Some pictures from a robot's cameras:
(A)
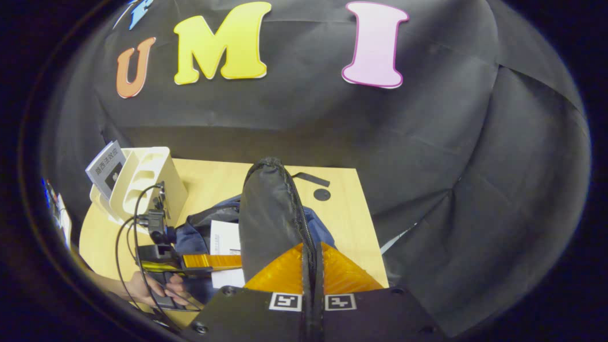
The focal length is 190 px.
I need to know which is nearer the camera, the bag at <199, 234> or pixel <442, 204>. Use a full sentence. Checking the bag at <199, 234> against pixel <442, 204>, the one with less depth is the bag at <199, 234>.
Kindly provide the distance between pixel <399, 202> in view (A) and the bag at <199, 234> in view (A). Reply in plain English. Straight-line distance, pixel <399, 202> in view (A) to the bag at <199, 234> in view (A): 79.1 centimetres.
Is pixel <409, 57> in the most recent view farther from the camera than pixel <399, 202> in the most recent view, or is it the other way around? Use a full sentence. For pixel <409, 57> in the most recent view versus pixel <399, 202> in the most recent view, the deeper object is pixel <399, 202> in the most recent view.
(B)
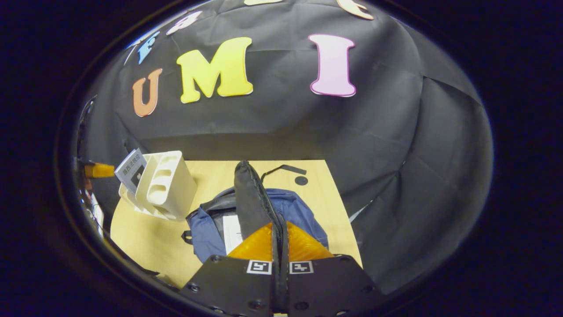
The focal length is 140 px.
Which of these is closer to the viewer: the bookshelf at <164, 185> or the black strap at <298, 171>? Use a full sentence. Of the bookshelf at <164, 185> and the black strap at <298, 171>, the shallower in depth is the bookshelf.
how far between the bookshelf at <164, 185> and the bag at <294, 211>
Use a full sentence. The segment joining the bookshelf at <164, 185> and the bag at <294, 211> has a length of 47.5 centimetres.
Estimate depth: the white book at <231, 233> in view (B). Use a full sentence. As far as I can tell, the white book at <231, 233> in view (B) is 41.6 centimetres from the camera.
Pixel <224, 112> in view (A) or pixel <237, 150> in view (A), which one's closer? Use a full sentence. Of pixel <237, 150> in view (A) and pixel <224, 112> in view (A), the shallower in depth is pixel <224, 112> in view (A).
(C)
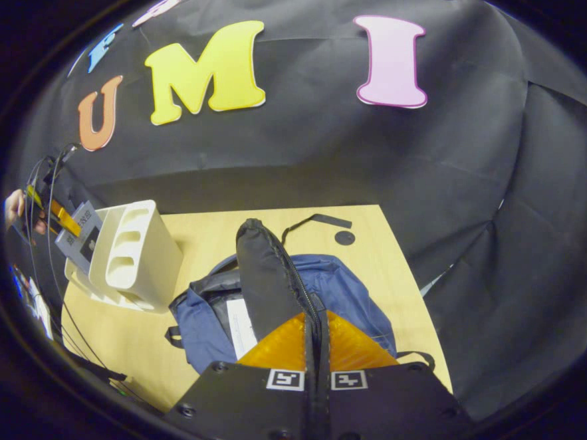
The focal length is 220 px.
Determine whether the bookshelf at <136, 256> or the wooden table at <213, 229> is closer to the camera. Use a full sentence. Comparing the bookshelf at <136, 256> and the wooden table at <213, 229>, the smaller distance from the camera belongs to the bookshelf.
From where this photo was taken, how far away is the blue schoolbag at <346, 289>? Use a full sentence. From the viewpoint of this photo, the blue schoolbag at <346, 289> is 42.5 centimetres away.
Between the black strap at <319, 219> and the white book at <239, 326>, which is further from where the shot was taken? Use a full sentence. Seen from the camera, of the white book at <239, 326> and the black strap at <319, 219> the further one is the black strap.
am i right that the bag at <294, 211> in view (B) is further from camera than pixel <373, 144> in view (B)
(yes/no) no
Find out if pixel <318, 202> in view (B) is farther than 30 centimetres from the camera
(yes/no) yes
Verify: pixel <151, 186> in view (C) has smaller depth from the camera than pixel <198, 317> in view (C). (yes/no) no
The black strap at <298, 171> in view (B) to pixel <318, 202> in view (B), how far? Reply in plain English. Straight-line distance, the black strap at <298, 171> in view (B) to pixel <318, 202> in view (B): 20.7 centimetres.
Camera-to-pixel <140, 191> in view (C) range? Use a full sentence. The photo places pixel <140, 191> in view (C) at a depth of 67.3 centimetres.
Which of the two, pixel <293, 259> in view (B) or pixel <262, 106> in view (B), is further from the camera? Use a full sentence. As for pixel <293, 259> in view (B) and pixel <262, 106> in view (B), the farther away is pixel <262, 106> in view (B).
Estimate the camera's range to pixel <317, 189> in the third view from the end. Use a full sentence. Measured from the camera, pixel <317, 189> in the third view from the end is 64.8 centimetres away.
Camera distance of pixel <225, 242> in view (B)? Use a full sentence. Seen from the camera, pixel <225, 242> in view (B) lies at a depth of 39.2 centimetres.
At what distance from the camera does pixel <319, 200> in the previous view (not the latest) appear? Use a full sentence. The photo places pixel <319, 200> in the previous view (not the latest) at a depth of 55.0 centimetres.
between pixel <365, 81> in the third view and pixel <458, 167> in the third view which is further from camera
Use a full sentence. When pixel <365, 81> in the third view and pixel <458, 167> in the third view are compared by camera distance, the farther is pixel <458, 167> in the third view.
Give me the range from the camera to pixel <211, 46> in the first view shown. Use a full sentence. Pixel <211, 46> in the first view shown sits 42.5 centimetres from the camera.
